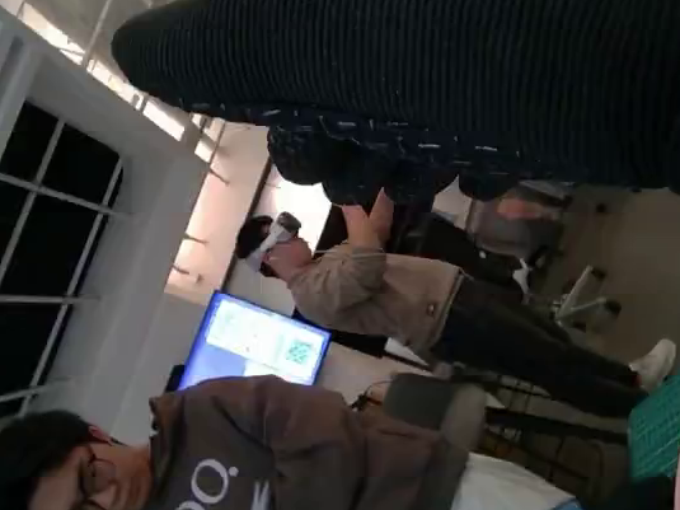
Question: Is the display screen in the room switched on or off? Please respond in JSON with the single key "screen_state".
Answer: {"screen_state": "on"}

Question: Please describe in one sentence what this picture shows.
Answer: The picture, which is turned on its side, shows an indoor room with one person in a dark sweatshirt and glasses in the foreground, another person wearing a headset standing behind, a lit display, and a dark ribbed object across the top.

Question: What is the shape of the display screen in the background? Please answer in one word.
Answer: Rectangular

Question: How far back from the lens is the brown sweatshirt at (263, 481) in cm? Leave out the unit.
Answer: 77.8

